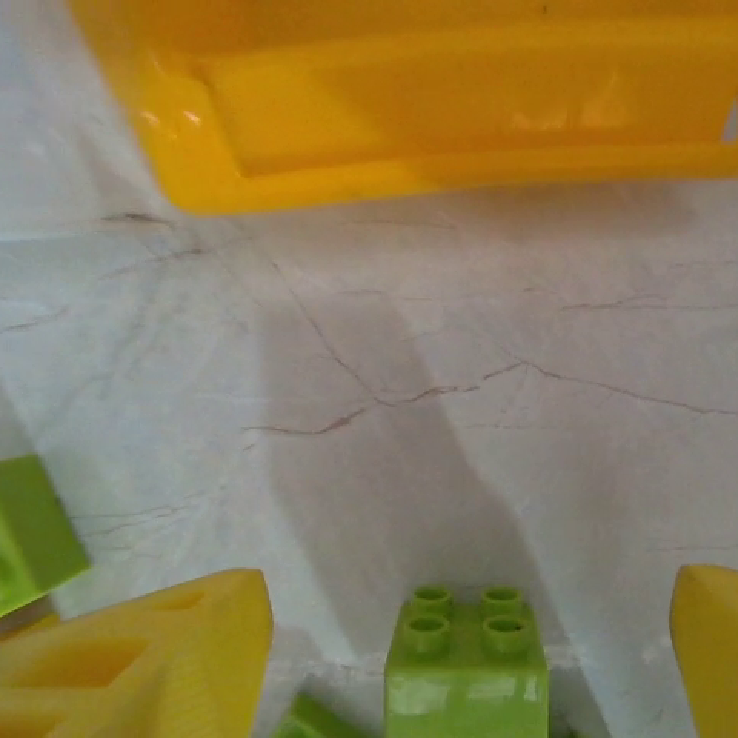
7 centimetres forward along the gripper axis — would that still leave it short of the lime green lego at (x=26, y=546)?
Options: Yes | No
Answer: No
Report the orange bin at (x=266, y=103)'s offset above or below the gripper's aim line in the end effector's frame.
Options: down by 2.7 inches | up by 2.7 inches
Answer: up by 2.7 inches
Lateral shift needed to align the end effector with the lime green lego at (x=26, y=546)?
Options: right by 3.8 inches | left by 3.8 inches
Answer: left by 3.8 inches
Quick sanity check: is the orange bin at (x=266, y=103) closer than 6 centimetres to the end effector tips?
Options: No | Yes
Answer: No
